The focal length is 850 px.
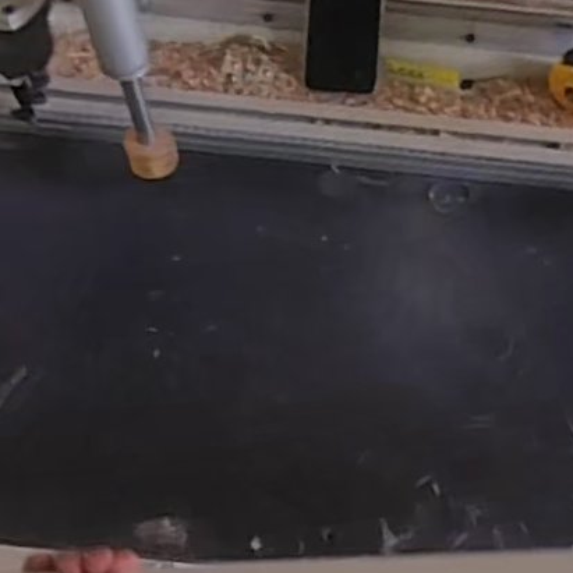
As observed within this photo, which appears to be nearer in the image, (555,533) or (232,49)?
(555,533)

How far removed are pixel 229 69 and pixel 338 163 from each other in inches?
5.67

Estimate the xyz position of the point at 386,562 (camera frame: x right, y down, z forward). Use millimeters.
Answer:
(78, 215, 653)

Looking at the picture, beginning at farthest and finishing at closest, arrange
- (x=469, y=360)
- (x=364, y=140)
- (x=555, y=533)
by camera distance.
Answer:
(x=364, y=140) → (x=469, y=360) → (x=555, y=533)

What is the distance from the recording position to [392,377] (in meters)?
0.722

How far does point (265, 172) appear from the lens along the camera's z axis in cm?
81.2

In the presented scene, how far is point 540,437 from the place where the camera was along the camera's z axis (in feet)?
2.273

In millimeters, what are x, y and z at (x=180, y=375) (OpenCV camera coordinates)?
(-89, 76, 730)

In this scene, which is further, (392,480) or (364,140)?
(364,140)

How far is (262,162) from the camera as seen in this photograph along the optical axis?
2.680 ft

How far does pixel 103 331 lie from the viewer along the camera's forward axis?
2.463ft

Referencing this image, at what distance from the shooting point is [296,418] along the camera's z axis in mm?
709

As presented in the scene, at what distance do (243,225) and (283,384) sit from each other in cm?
15.9

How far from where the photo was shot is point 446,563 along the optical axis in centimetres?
64.3

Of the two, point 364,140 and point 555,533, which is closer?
point 555,533

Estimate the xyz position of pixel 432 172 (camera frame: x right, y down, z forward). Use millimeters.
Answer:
(139, -108, 806)

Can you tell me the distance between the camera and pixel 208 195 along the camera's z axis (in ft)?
2.636

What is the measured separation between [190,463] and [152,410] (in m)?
0.056

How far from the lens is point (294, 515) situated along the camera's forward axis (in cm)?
67.3

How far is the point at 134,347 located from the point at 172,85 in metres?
0.265

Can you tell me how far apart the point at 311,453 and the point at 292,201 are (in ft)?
0.788

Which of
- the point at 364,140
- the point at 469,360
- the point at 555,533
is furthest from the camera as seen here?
the point at 364,140

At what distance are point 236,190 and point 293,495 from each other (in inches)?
11.43
